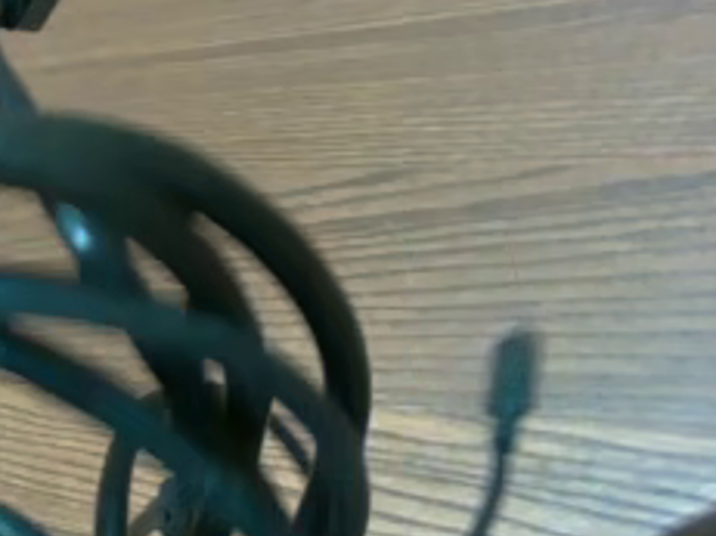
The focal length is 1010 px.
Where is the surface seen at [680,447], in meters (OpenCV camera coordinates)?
(0.108, 0.063, 0.363)

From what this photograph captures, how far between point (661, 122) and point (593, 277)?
79 millimetres

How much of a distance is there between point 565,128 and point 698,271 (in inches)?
3.67

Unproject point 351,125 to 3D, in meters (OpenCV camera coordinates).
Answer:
(-0.005, -0.068, 0.501)

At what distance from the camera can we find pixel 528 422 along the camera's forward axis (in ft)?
1.260

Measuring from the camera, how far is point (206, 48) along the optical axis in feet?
1.877

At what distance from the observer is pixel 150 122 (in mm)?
550

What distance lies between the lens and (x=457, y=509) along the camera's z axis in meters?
0.372

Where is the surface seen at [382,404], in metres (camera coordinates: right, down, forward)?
(0.008, 0.055, 0.406)

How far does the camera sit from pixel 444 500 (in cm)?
37.5

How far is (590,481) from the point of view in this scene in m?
0.365

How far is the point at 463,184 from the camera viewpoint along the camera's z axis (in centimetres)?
45.8

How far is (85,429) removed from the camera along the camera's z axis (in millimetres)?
444

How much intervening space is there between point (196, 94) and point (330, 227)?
13.6 centimetres

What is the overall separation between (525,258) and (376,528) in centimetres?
12.7

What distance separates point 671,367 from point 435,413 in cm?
8.6

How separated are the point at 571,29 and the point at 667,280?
0.481 feet

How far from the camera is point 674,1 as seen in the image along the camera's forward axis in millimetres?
482
